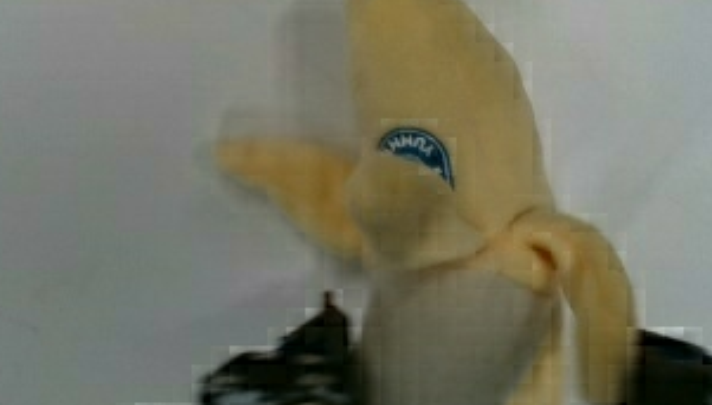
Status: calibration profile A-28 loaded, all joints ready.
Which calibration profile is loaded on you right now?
Calibration profile A-28 is loaded.

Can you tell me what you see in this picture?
A yellow plush banana with peel flaps and a pale inside is in front of a plain whitish surface, with dark gripper parts at the bottom edge.

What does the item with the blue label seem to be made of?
It seems to be made of soft, plush fabric.

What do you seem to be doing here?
Gripping or handling a plush banana

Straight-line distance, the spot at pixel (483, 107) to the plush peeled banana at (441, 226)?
roughly 30 mm

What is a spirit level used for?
A spirit level is used to check whether a surface is perfectly horizontal or vertical.

